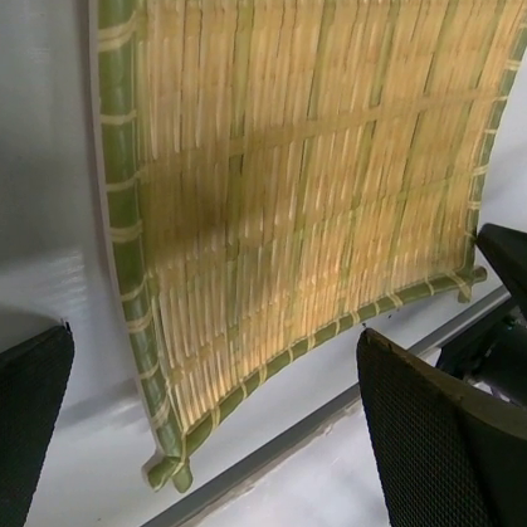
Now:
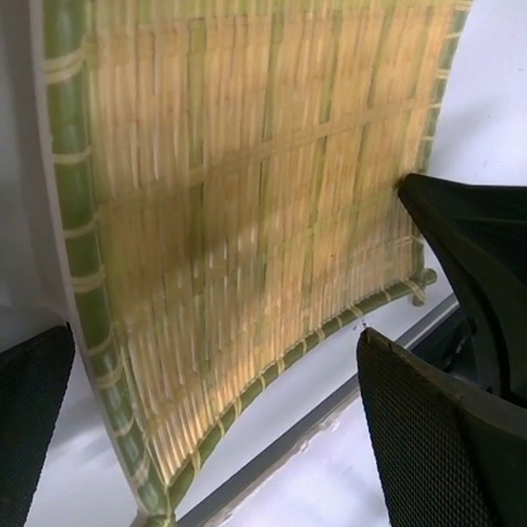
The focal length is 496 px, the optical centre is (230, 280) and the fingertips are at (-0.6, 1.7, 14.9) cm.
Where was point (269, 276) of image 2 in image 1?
[305, 252]
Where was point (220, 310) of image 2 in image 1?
[252, 278]
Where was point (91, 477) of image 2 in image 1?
[126, 442]
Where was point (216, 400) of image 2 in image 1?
[242, 364]
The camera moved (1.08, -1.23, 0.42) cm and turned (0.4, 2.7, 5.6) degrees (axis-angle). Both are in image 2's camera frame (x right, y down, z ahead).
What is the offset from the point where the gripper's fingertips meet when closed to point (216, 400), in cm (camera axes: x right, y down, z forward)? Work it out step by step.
In image 1: (242, 364)
Lens distortion: small
Without the rotation = (242, 364) rotated by (-0.4, -2.7, -5.6) degrees = (227, 367)
Parallax in y = 367 - 400 = -33 px
Pixels from centre = 367 - 280 = 87 px
Depth = (focal length * move down - pixels from centre * move ahead) / parallax = (496 * (-1.23) - 87 * 0.42) / (-33) = (-610.08 - 36.54) / (-33) = -646.62 / (-33) = 19.6 cm
Right of the camera = (x - centre x) * depth / focal length = (216 - 230) * 19.6 / 496 = -0.6 cm
Down from the camera = (y - centre y) * depth / focal length = (400 - 280) * 19.6 / 496 = 4.7 cm
Offset = (right, down, depth) - fingertips = (-0.6, 4.7, 19.6) - (-0.6, 1.7, 14.9) = (0.0, 3.0, 4.7) cm
Between the fingers? no
